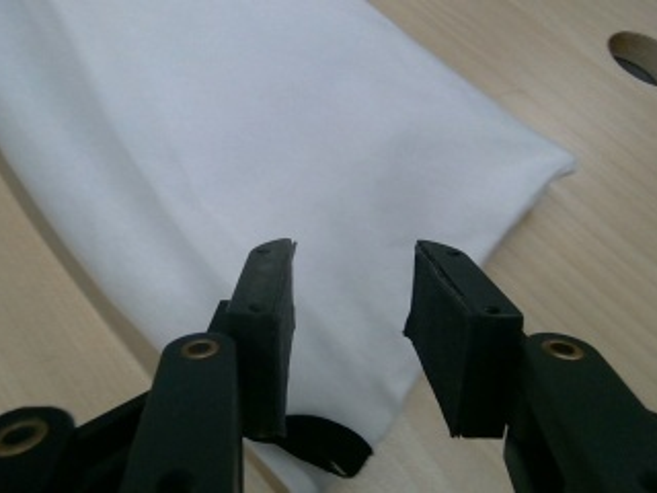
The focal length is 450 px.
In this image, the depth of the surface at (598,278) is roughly 19.1 cm.
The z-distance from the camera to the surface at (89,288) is 14.8 cm.
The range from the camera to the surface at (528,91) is 24.2 cm.
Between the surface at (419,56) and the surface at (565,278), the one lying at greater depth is the surface at (419,56).
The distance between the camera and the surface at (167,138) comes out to 18.2 cm.
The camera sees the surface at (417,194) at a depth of 19.4 cm.
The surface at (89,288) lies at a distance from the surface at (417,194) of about 13.3 cm.
